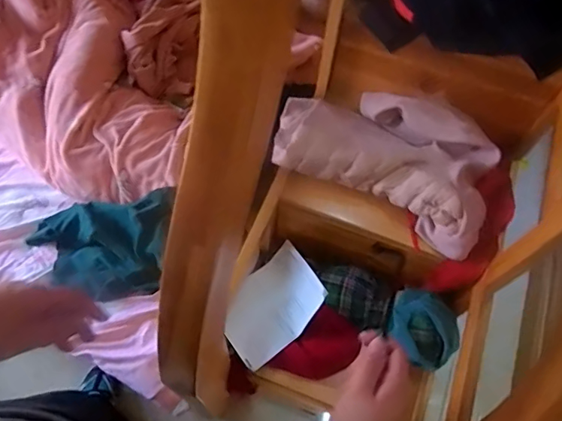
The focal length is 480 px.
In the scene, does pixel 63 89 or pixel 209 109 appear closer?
pixel 209 109

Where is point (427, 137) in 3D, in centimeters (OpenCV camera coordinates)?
(33.3, -16.6, 108.9)

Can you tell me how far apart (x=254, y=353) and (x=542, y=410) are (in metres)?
0.647

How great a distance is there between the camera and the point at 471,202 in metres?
0.998

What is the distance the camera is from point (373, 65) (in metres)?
1.065

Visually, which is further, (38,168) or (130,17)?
(130,17)

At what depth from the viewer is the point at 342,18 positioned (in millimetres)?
1010

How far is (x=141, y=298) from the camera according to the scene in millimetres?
1129

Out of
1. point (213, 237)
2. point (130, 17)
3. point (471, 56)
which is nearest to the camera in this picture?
point (213, 237)

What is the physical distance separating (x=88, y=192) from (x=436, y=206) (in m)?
0.822

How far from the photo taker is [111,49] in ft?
4.244

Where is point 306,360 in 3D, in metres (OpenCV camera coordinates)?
(0.063, 0.364, 1.168)

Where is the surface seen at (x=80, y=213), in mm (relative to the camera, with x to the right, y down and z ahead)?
(-491, 6, 1178)

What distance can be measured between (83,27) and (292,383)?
1055 millimetres

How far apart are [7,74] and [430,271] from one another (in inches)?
45.76

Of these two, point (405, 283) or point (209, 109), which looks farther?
point (405, 283)

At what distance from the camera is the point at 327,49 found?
1.088 meters

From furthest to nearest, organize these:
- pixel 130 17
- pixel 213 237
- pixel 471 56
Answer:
pixel 130 17 → pixel 471 56 → pixel 213 237

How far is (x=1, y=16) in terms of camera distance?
4.135 feet

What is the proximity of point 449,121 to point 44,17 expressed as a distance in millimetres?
1072

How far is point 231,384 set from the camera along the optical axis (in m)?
1.204

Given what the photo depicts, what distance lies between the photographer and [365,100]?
114.0cm

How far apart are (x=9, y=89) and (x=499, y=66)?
1161 mm
